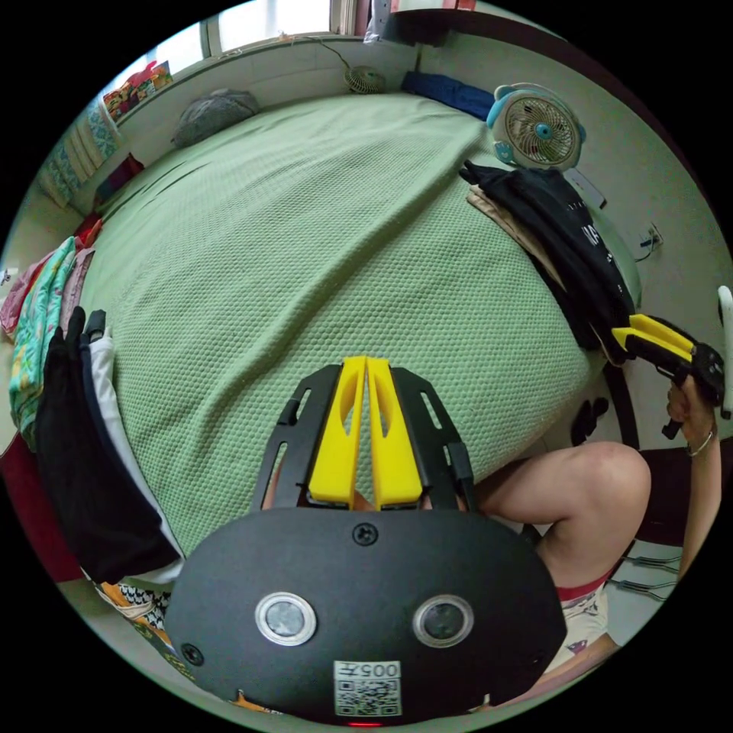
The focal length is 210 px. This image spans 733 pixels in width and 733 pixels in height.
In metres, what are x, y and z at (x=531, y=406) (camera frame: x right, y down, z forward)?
(0.192, 0.043, 0.212)

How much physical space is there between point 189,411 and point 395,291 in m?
0.272

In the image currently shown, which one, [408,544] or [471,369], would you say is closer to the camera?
[408,544]

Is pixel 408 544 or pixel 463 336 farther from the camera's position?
pixel 463 336

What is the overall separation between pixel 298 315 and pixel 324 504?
0.620ft

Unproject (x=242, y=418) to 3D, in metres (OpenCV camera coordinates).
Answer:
(-0.134, 0.050, 0.195)

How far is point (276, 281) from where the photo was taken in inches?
8.74

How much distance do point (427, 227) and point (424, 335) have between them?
15.9cm

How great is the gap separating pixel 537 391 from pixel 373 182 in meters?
0.394

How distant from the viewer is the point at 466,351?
0.218 meters

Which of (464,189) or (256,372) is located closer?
(256,372)

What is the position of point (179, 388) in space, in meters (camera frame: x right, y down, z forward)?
(-0.222, 0.020, 0.188)

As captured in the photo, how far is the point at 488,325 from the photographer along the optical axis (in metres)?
0.225

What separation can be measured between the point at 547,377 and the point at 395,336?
20.5 centimetres

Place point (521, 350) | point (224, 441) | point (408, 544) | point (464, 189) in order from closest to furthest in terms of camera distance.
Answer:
1. point (408, 544)
2. point (224, 441)
3. point (521, 350)
4. point (464, 189)

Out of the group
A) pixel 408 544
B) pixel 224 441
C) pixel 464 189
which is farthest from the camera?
pixel 464 189

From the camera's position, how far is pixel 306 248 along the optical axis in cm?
23.4

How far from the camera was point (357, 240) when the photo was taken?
22.4 cm

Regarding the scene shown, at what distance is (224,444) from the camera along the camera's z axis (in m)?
0.190

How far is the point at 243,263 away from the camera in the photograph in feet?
0.738

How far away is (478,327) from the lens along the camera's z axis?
225 millimetres

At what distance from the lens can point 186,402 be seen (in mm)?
188

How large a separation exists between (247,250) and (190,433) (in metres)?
0.237
